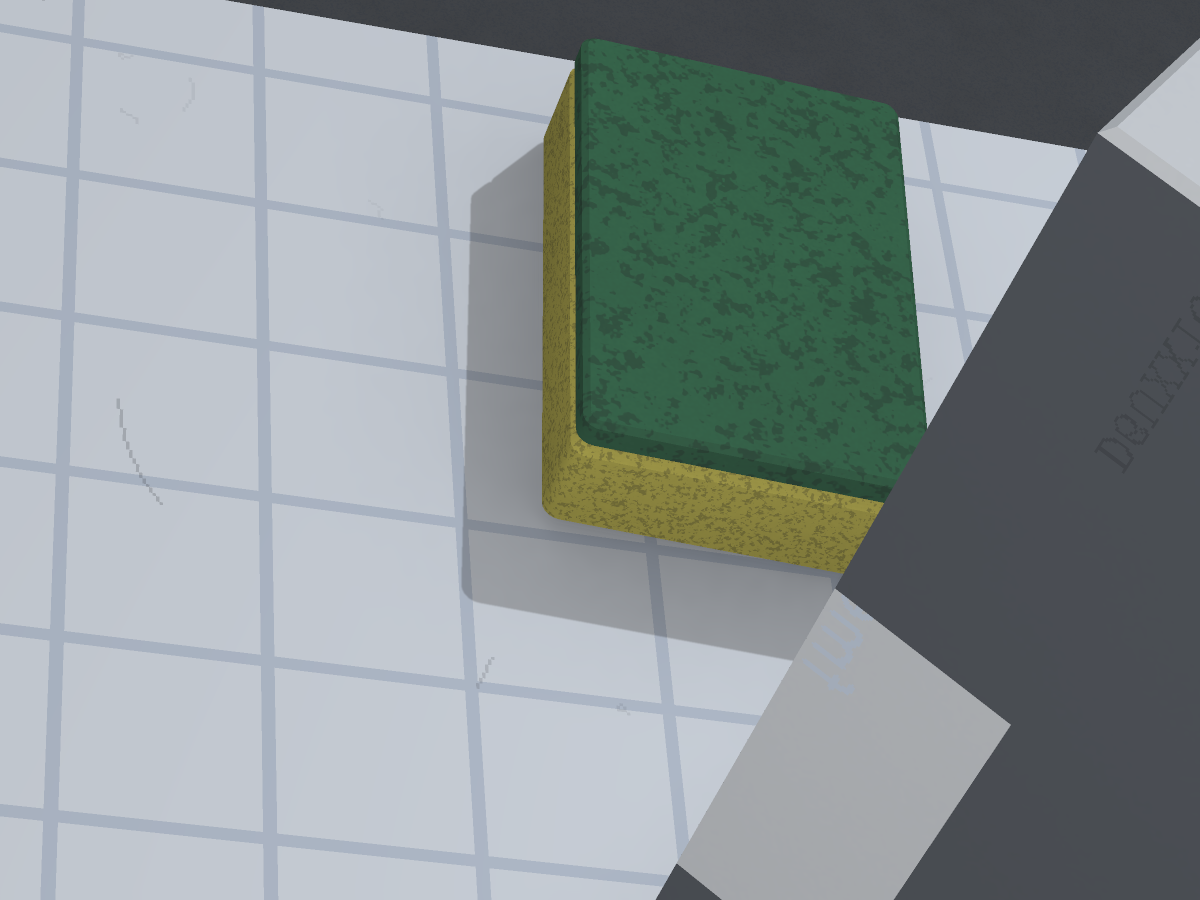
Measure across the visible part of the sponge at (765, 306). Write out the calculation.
Physical size ~ 6.3 cm
Opposite edges: (543, 305), (915, 307)
Size in the image = sqrt((915 - 543)**2 + (307 - 305)**2) = 372 px
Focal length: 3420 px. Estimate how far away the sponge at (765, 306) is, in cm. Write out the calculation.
Depth = focal length * physical size / size in the image = 3420 * 6.3 / 372 = 57.9 cm
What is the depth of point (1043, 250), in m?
0.240
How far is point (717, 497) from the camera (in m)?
0.557
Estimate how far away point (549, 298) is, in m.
0.587
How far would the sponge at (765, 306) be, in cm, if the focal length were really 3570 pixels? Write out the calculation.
Depth = focal length * physical size / size in the image = 3570 * 6.3 / 372 = 60.5 cm
